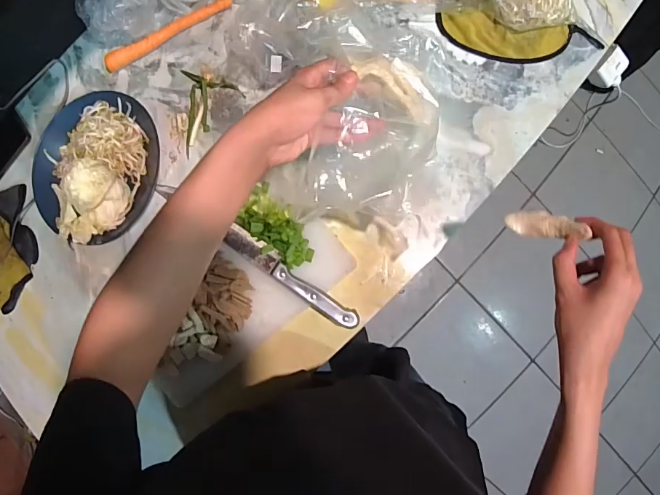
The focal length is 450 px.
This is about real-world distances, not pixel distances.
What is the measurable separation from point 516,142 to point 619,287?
28.6cm

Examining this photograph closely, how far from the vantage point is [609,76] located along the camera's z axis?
692 mm

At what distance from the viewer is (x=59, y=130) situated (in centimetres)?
50.5

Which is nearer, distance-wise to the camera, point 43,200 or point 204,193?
point 204,193

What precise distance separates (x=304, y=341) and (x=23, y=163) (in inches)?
19.24

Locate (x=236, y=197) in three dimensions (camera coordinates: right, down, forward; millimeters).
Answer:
(-76, -40, 358)

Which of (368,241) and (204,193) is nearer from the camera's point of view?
(204,193)

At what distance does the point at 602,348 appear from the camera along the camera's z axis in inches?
12.44

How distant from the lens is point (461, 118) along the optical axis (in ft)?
1.78

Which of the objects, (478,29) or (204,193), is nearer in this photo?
(204,193)

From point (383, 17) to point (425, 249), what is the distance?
1.027 ft

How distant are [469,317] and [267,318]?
1018 mm

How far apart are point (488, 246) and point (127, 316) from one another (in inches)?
50.22

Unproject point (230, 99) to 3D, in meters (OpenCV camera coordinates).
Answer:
(-0.129, -0.190, 0.547)

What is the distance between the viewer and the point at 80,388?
0.29 meters

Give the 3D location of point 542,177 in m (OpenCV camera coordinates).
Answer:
(0.723, -0.222, 1.387)

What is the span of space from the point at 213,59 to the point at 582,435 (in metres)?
0.61

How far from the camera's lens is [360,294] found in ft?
1.75

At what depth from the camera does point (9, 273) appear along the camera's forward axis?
50.9 cm

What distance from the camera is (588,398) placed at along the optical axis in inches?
12.69

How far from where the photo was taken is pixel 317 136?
407mm
